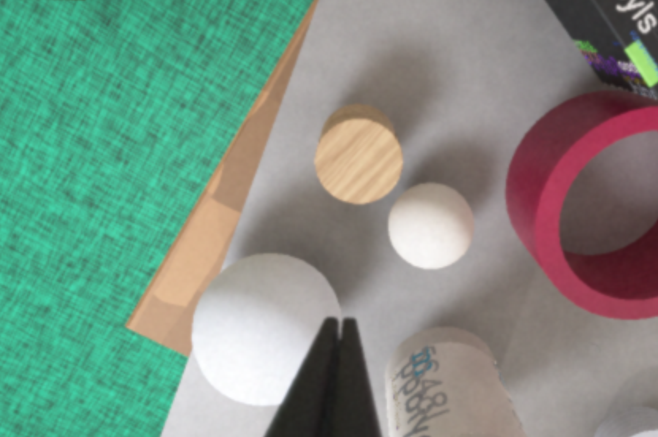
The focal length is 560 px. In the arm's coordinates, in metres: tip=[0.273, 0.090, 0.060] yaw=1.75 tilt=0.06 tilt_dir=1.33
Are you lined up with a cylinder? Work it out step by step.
Cylinder: pixel (359, 154)
Spot straight below the gripper: (345, 196)
Offset right in the picture ~ 0.007 m
Offset up in the picture ~ 0.030 m
Picture right, in the arm's axes = (cos(yaw), sin(yaw)) = (cos(1.75), sin(1.75)) = (-0.178, 0.984)
Picture up, in the arm's axes = (-sin(yaw), cos(yaw)) = (-0.984, -0.178)
Move = offset right * picture right + offset up * picture up = 0.007 * (-0.178, 0.984) + 0.030 * (-0.984, -0.178) = (-0.031, 0.002) m
Goal = tip + move = (0.273, 0.090) + (-0.031, 0.002) = (0.242, 0.092) m
Length of the move = sqrt((-0.031)**2 + 0.002**2) = 0.031 m
Lined up (within 0.02 m)? 0.031 >= 0.02, so no
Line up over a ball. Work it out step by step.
Ball: pixel (430, 225)
Spot straight below the gripper: (345, 196)
Offset right in the picture ~ 0.037 m
Offset up in the picture ~ -0.001 m
Picture right, in the arm's axes = (cos(yaw), sin(yaw)) = (cos(1.75), sin(1.75)) = (-0.178, 0.984)
Picture up, in the arm's axes = (-sin(yaw), cos(yaw)) = (-0.984, -0.178)
Move = offset right * picture right + offset up * picture up = 0.037 * (-0.178, 0.984) + (-0.001) * (-0.984, -0.178) = (-0.006, 0.037) m
Goal = tip + move = (0.273, 0.090) + (-0.006, 0.037) = (0.267, 0.127) m
Length of the move = sqrt((-0.006)**2 + 0.037**2) = 0.037 m
Lined up before the move (within 0.02 m)? 0.037 >= 0.02, so no
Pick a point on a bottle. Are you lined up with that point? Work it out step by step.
Bottle: pixel (454, 414)
Spot straight below the gripper: (345, 196)
Offset right in the picture ~ 0.046 m
Offset up in the picture ~ -0.074 m
Picture right, in the arm's axes = (cos(yaw), sin(yaw)) = (cos(1.75), sin(1.75)) = (-0.178, 0.984)
Picture up, in the arm's axes = (-sin(yaw), cos(yaw)) = (-0.984, -0.178)
Move = offset right * picture right + offset up * picture up = 0.046 * (-0.178, 0.984) + (-0.074) * (-0.984, -0.178) = (0.065, 0.058) m
Goal = tip + move = (0.273, 0.090) + (0.065, 0.058) = (0.338, 0.148) m
Length of the move = sqrt(0.065**2 + 0.058**2) = 0.087 m
Lined up (within 0.02 m)? 0.087 >= 0.02, so no
